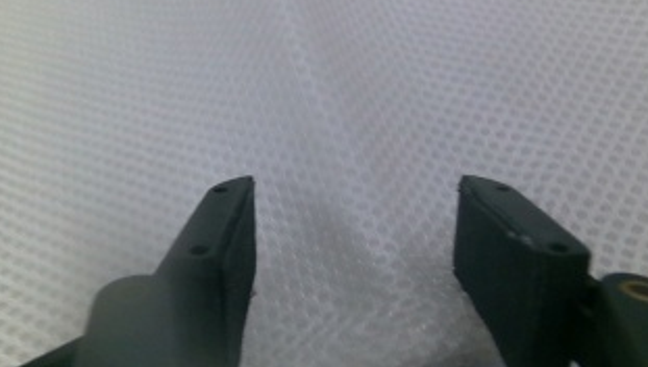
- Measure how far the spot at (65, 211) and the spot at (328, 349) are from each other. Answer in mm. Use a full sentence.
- The spot at (328, 349) lies at a distance from the spot at (65, 211) of about 77 mm.
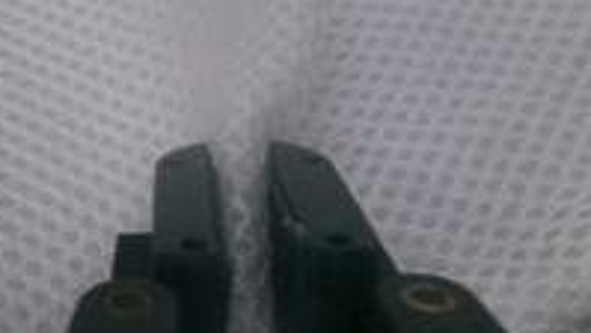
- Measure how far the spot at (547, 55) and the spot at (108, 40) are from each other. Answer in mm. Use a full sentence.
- The spot at (108, 40) lies at a distance from the spot at (547, 55) of about 88 mm.
